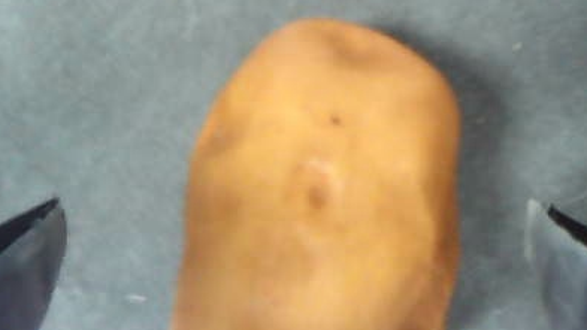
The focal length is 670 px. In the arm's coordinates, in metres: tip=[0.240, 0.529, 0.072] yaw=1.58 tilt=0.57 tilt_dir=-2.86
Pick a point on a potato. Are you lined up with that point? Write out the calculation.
Potato: pixel (318, 275)
Going straight down, the gripper lands at: (308, 217)
Offset right in the picture ≈ 0.004 m
Offset up in the picture ≈ -0.010 m
Picture right, in the arm's axes = (cos(yaw), sin(yaw)) = (cos(1.58), sin(1.58)) = (-0.009, 1.000)
Picture up, in the arm's axes = (-sin(yaw), cos(yaw)) = (-1.000, -0.009)
Move = offset right × picture right + offset up × picture up = 0.004 × (-0.009, 1.000) + (-0.010) × (-1.000, -0.009) = (0.010, 0.004) m
Goal = tip + move = (0.240, 0.529) + (0.010, 0.004) = (0.250, 0.533) m
Length of the move = √(0.010² + 0.004²) = 0.011 m
Lined up (within 0.02 m)? 0.011 < 0.02, so yes
